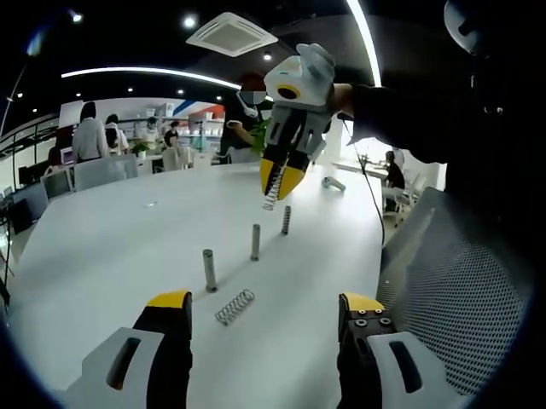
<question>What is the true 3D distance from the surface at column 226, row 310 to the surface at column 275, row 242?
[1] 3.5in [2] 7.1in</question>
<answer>[2]</answer>
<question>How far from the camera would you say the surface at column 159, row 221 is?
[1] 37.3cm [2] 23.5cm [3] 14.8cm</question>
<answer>[1]</answer>
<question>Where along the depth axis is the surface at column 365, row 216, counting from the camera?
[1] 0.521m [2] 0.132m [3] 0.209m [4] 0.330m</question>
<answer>[1]</answer>
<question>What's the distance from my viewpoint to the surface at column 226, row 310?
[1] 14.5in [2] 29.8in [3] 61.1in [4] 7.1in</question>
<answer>[4]</answer>
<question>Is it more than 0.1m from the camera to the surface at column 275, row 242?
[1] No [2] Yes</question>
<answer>[2]</answer>
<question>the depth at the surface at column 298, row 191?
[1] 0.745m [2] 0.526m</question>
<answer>[1]</answer>
